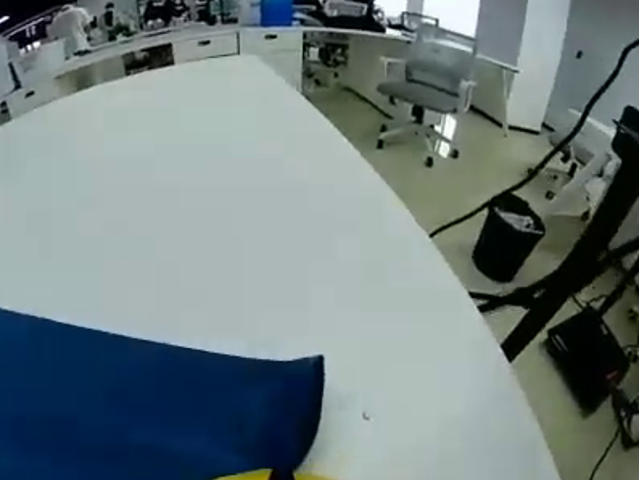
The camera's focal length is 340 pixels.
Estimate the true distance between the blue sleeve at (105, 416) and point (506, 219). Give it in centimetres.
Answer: Approximately 133.7 cm.
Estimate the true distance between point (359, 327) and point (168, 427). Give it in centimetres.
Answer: Approximately 10.8 cm.
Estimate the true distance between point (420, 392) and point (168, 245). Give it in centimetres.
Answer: Approximately 18.2 cm.
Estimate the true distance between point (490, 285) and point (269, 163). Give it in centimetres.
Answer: Approximately 126.1 cm.
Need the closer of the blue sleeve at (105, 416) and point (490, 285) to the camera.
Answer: The blue sleeve at (105, 416).
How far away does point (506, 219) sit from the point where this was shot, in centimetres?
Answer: Approximately 116.4 cm.
